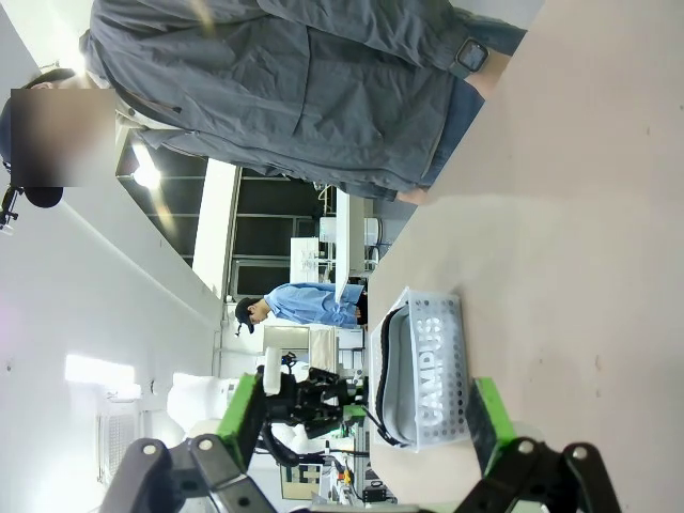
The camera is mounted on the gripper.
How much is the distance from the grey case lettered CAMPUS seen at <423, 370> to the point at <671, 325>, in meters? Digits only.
0.324

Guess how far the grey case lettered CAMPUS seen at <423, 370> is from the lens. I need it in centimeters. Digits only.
46.1

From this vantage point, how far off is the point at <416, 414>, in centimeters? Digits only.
43.5

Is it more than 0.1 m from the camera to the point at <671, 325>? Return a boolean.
true

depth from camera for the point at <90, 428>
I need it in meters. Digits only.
2.157

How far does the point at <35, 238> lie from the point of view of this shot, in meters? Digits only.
1.733

